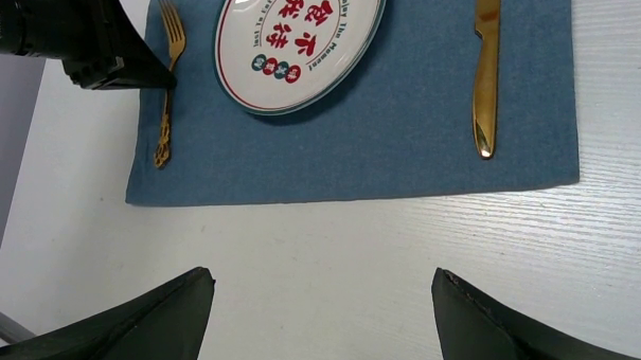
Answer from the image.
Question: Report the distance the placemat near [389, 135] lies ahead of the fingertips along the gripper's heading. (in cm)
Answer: 19.9 cm.

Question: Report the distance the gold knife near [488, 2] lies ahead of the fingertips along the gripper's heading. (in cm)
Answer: 25.5 cm.

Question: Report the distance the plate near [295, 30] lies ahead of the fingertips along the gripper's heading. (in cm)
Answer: 33.0 cm.

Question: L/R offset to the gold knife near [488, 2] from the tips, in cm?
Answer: 11.9 cm right.

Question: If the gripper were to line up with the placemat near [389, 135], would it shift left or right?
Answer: Right.

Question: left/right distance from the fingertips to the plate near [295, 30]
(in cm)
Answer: 4.0 cm left.

